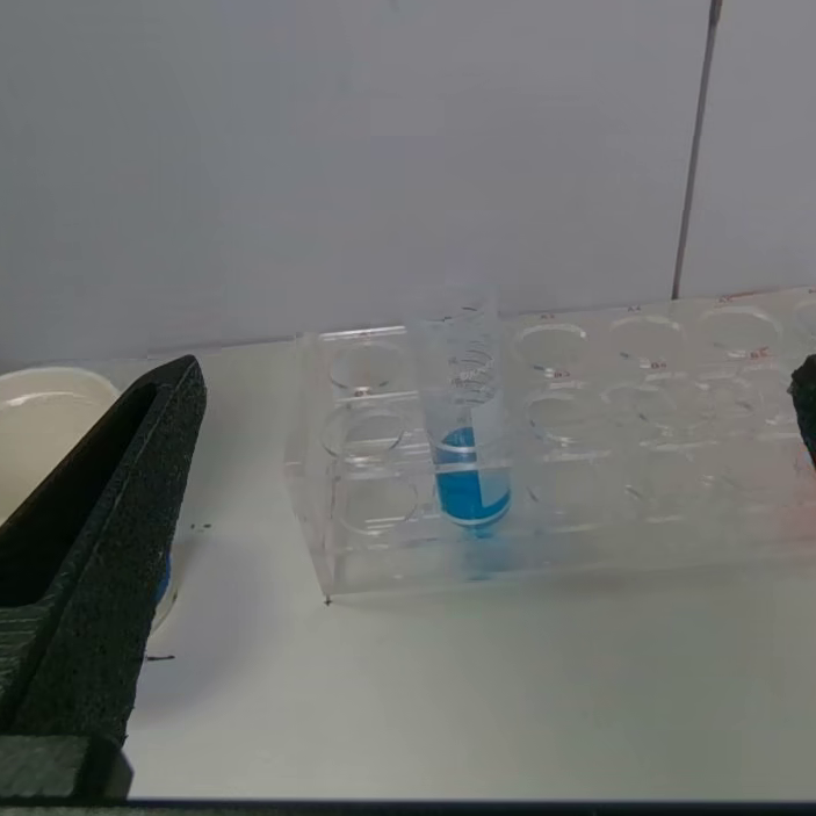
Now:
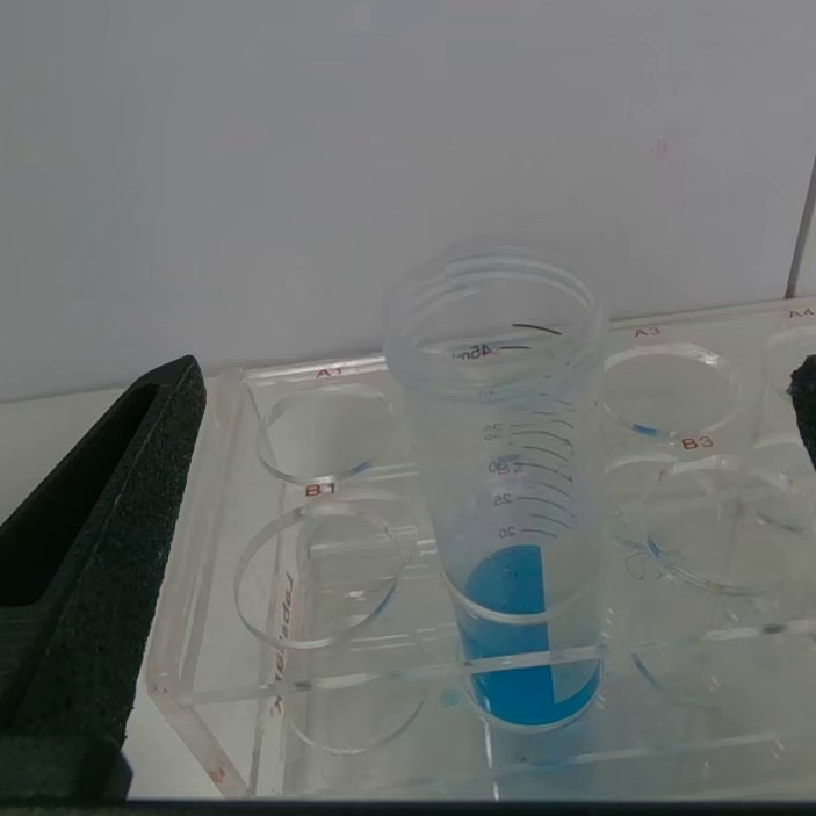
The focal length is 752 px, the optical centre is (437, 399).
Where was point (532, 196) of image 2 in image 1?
[495, 227]
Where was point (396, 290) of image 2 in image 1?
[402, 286]
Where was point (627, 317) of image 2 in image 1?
[562, 310]
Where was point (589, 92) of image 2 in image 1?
[532, 162]
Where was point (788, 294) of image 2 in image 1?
[674, 297]
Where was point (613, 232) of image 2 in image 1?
[550, 252]
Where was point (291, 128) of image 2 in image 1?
[339, 179]
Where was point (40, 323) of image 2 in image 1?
[157, 301]
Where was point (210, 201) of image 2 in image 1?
[282, 224]
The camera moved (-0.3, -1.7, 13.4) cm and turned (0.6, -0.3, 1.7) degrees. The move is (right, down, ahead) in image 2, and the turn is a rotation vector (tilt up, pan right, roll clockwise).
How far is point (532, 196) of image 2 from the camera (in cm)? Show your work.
Same point in image 1: (495, 227)
Lens distortion: small
With the camera's turn undone = (495, 227) rotated by (-0.6, 0.3, -1.7) degrees = (494, 234)
Parallax in x = 494 - 532 = -38 px
Pixels from centre = 494 - 437 = 57 px
Depth = (focal length * move right - pixels from centre * move ahead) / parallax = (752 * (-0.3) - 57 * 13.4) / (-38) = (-225.6 - 763.8) / (-38) = -989.4 / (-38) = 26.0 cm
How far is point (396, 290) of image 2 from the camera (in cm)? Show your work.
Same point in image 1: (402, 286)
Lens distortion: small
With the camera's turn undone = (402, 286) rotated by (-0.6, 0.3, -1.7) degrees = (403, 295)
Parallax in x = 403 - 396 = 7 px, too small to triangulate
Depth ≈ 28.7 cm
